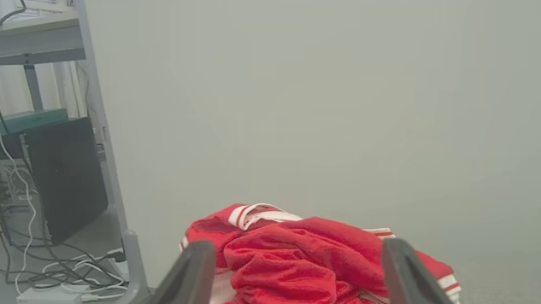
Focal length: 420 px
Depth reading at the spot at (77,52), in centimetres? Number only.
123.1
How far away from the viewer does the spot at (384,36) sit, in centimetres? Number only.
75.4
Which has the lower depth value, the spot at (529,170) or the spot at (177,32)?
spot at (529,170)
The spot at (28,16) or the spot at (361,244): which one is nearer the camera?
spot at (361,244)
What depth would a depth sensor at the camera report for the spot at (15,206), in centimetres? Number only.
165.8
